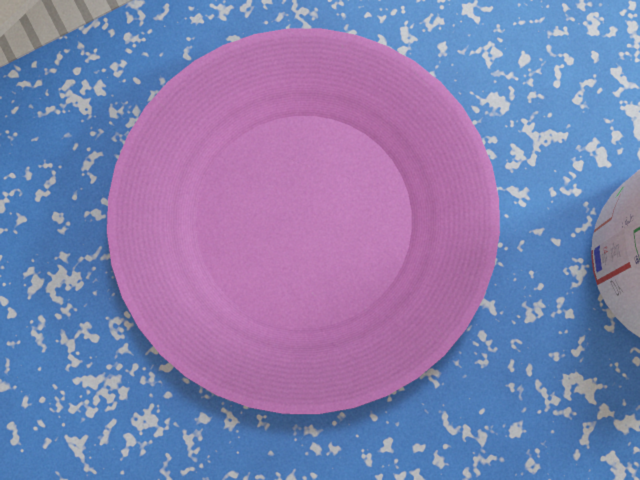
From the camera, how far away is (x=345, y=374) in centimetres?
43.5

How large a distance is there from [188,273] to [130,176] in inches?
1.84

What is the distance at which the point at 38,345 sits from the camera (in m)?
0.451

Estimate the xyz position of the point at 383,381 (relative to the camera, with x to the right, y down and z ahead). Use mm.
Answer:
(25, 56, 433)

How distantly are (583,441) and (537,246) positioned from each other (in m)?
0.082

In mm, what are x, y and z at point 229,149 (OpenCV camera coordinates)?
(-38, -38, 460)

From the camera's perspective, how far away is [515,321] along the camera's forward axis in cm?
45.0

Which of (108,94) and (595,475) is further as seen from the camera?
(108,94)

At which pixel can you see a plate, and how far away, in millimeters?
(303, 221), 454 millimeters

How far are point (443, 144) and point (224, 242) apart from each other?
3.92 inches

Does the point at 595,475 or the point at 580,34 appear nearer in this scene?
the point at 595,475

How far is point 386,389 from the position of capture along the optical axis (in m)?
0.431

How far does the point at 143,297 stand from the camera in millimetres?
440

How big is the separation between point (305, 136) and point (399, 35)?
0.062m

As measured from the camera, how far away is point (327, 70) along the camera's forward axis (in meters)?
0.457

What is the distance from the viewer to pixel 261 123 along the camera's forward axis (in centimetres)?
46.1

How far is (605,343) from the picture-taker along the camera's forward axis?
44.8cm
